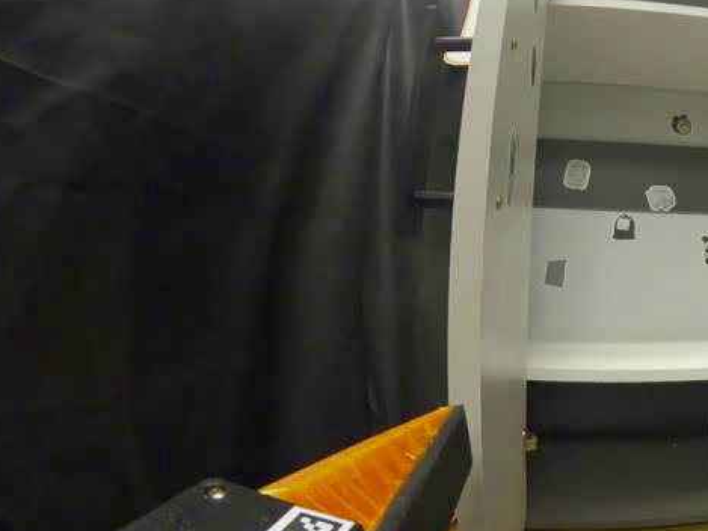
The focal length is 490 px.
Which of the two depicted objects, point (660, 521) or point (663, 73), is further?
point (663, 73)

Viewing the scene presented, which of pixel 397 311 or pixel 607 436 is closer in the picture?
pixel 607 436

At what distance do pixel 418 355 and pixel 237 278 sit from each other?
0.48 metres

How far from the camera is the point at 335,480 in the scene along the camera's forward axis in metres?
0.12

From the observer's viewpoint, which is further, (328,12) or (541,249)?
(328,12)

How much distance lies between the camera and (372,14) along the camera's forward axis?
1118mm

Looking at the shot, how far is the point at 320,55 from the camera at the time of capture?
3.142 ft

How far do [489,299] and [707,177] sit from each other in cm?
63.1

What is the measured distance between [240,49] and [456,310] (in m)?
0.71

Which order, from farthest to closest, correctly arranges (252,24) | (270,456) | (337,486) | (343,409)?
(343,409), (270,456), (252,24), (337,486)

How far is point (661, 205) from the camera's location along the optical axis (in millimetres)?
618

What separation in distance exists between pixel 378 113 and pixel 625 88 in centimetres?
63.4

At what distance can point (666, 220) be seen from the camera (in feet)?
2.02

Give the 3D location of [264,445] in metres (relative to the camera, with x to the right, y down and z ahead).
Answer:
(-0.206, 0.375, 0.859)

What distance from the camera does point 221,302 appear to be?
0.78 m

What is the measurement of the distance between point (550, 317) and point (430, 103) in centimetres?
67.9

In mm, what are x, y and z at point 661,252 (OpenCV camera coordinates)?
(462, -13, 623)

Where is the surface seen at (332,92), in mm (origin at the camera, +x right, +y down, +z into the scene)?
(-73, -425, 1039)

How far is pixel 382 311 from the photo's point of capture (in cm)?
112.7

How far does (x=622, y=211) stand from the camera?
0.64 metres

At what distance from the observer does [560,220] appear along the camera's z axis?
0.68 meters

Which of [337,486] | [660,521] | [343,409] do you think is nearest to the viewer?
[337,486]

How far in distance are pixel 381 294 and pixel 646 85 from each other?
0.76 metres
